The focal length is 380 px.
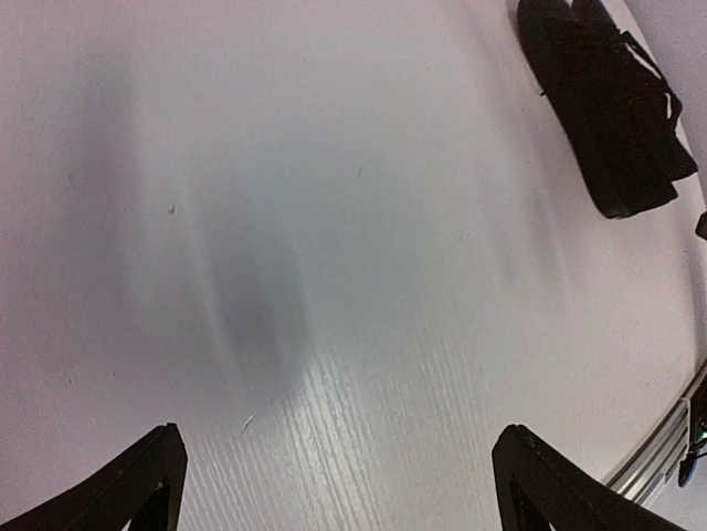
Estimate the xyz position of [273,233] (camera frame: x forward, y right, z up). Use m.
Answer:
(0.198, -0.038, 0.013)

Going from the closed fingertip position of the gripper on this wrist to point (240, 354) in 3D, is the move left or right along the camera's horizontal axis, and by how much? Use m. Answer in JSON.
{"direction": "left", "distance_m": 0.054}

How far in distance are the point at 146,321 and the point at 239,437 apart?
7.7cm

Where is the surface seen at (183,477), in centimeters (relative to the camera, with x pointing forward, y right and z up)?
(9.1, -4.7, -6.4)

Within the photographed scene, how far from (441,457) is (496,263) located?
0.135 metres

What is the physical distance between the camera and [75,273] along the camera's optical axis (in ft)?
0.526

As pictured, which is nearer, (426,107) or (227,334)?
(227,334)

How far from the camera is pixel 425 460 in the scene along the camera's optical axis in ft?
0.691

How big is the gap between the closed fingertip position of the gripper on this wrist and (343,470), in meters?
0.122

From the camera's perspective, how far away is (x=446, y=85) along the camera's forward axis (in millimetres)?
252

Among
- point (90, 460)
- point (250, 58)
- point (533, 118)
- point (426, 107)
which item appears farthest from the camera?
point (533, 118)

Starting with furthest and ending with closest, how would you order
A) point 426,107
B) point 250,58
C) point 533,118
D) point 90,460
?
point 533,118
point 426,107
point 250,58
point 90,460

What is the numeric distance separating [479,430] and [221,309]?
0.605 feet

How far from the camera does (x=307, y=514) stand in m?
0.183

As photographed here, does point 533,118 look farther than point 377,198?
Yes

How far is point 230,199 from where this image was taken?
0.192 metres

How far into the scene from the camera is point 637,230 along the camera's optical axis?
0.325 metres

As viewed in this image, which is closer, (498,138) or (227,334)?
(227,334)

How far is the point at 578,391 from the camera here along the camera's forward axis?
26.4cm

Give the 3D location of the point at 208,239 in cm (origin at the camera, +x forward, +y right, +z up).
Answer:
(18.6, -7.1, 1.0)

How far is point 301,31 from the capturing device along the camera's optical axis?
219mm

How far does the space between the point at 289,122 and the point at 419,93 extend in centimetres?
9.7

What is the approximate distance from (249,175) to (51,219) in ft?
0.375

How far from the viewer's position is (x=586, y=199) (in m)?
0.293

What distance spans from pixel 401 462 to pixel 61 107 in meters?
0.295

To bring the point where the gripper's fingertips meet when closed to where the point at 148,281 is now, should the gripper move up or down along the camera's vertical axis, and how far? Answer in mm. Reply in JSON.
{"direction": "up", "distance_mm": 40}

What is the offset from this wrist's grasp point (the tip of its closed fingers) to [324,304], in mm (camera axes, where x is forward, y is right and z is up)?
(109, -11, 27)
